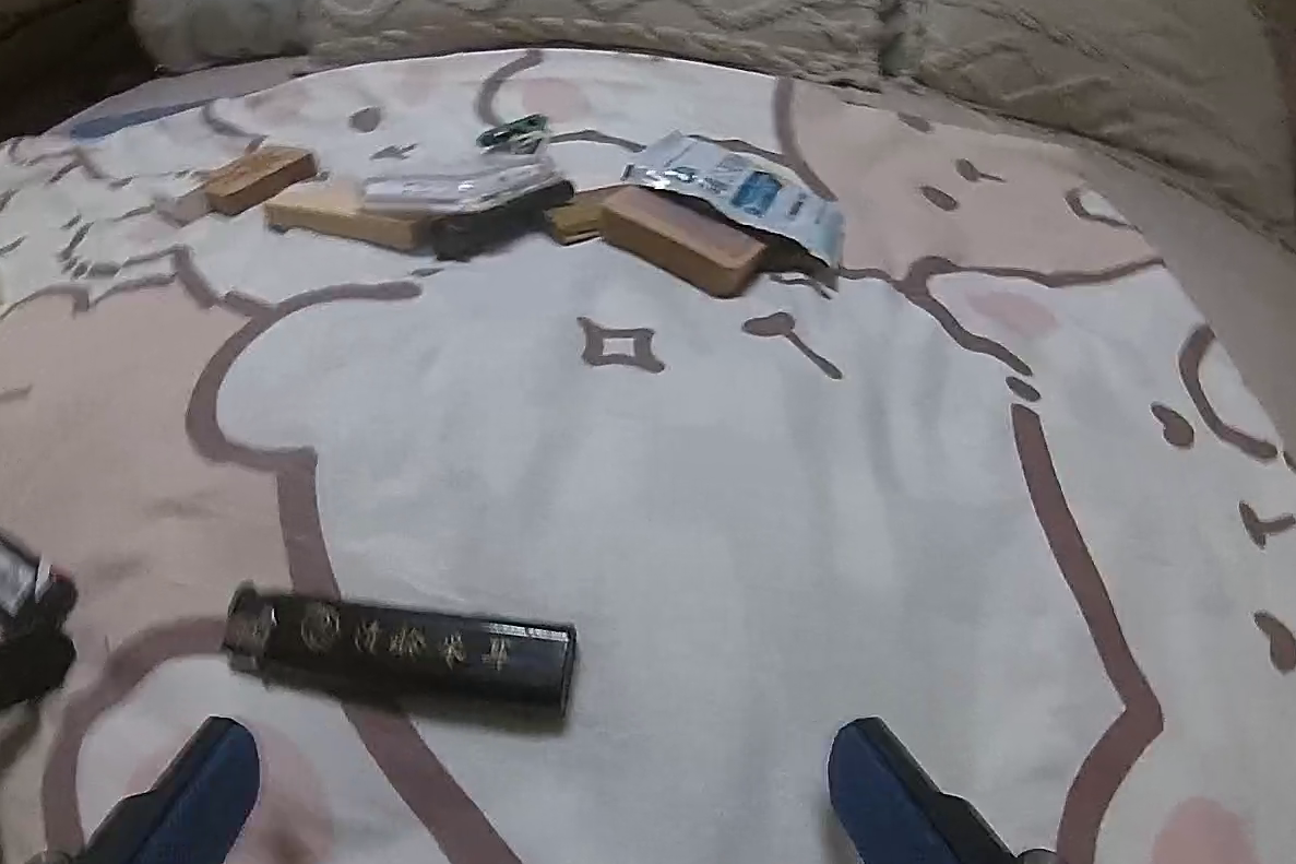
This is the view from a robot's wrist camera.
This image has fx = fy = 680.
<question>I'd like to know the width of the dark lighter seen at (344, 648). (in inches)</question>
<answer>0.7 in or so.</answer>
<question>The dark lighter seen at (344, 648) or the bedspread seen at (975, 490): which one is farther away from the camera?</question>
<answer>That's the bedspread.</answer>
